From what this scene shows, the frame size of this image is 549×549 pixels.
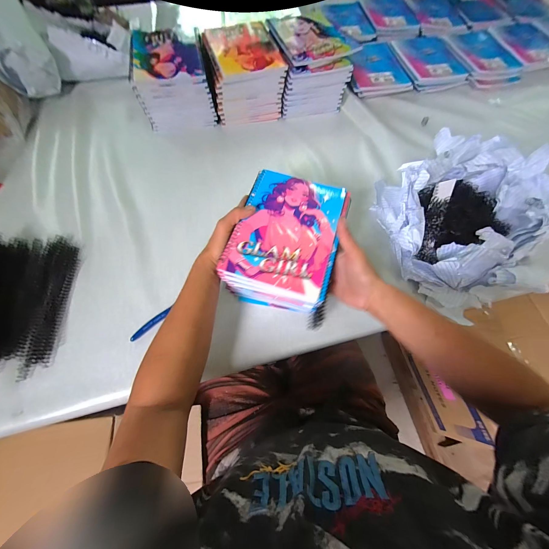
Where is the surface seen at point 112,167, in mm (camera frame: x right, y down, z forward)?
(-374, -247, 552)

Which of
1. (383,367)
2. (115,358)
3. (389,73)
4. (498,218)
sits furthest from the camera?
(383,367)

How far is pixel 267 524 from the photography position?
18.7 centimetres

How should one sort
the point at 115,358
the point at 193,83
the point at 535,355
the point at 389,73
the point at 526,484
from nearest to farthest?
the point at 526,484 < the point at 115,358 < the point at 193,83 < the point at 389,73 < the point at 535,355

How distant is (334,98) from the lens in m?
0.610

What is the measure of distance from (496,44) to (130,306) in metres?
1.213

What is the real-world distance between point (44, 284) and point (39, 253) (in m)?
0.064

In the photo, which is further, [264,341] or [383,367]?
[383,367]

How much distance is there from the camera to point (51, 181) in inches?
20.06

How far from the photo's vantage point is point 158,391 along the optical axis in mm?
280

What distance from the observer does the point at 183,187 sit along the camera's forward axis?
515mm

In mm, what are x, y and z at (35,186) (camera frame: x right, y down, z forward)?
(-542, -200, 543)

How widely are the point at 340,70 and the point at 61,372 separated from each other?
2.693 feet

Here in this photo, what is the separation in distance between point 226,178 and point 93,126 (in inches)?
14.71

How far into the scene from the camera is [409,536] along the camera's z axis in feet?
0.533

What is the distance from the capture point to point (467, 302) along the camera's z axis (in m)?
0.411

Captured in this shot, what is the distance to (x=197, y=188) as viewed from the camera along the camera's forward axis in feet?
1.715

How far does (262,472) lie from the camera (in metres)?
0.245

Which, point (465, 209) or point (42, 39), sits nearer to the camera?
point (465, 209)

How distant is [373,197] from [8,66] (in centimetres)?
84.3

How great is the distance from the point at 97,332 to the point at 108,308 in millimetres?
43

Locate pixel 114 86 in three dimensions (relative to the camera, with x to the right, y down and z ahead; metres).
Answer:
(-0.427, -0.500, 0.638)

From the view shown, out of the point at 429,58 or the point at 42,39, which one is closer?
the point at 42,39
